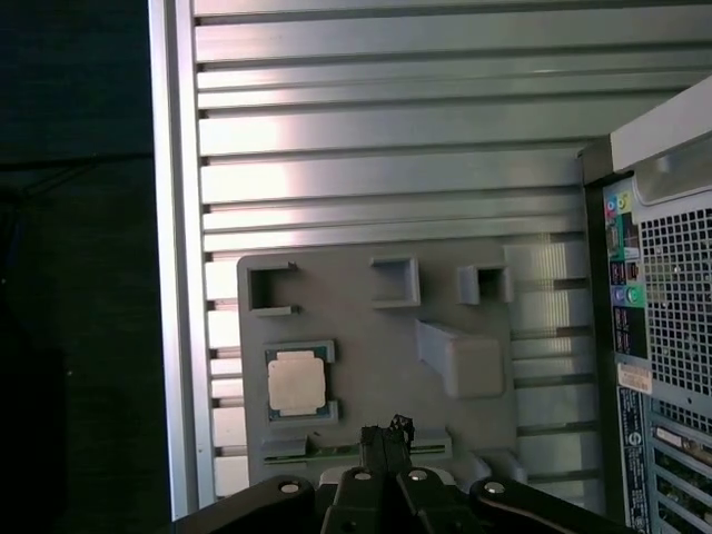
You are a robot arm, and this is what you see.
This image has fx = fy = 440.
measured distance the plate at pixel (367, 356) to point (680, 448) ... 23.1 centimeters
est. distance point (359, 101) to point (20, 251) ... 124.4 centimeters
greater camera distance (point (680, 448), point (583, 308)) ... Point (583, 308)
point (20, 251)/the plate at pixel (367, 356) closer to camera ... The plate at pixel (367, 356)
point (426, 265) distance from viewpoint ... 36.2 centimeters
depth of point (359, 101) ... 36.8 centimeters
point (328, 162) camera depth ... 36.7 centimeters
